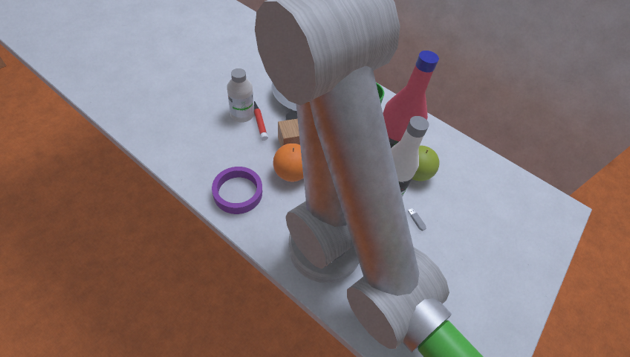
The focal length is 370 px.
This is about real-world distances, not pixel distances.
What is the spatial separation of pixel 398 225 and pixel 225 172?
0.394 metres

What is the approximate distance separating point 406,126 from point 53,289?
1590 millimetres

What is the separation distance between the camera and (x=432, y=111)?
1189 mm

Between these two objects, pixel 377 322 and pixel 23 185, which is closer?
pixel 377 322

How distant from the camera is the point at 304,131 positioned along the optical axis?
445 millimetres

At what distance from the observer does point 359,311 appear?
0.561 metres

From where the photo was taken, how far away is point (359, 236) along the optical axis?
0.477m

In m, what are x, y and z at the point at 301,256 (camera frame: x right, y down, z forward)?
(-0.022, 0.133, 0.638)

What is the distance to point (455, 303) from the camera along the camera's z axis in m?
0.652

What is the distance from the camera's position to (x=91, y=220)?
1.691 metres

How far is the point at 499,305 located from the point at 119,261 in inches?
59.12

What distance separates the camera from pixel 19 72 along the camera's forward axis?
7.142 feet

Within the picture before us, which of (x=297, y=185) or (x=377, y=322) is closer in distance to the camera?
(x=377, y=322)

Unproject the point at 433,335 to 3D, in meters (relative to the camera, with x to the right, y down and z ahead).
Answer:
(0.160, 0.211, 0.501)

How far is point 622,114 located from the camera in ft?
2.799

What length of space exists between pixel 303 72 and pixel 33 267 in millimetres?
1727

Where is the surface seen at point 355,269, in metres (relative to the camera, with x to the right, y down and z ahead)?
(0.073, 0.164, 0.671)

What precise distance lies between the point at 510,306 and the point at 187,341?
1218 millimetres

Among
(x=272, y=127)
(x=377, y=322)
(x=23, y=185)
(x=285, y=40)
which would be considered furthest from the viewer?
(x=23, y=185)

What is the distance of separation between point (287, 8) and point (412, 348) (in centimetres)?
45.2

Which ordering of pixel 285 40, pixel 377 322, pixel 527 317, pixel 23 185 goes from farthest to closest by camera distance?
pixel 23 185 > pixel 527 317 > pixel 377 322 > pixel 285 40

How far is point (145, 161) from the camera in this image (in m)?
0.761
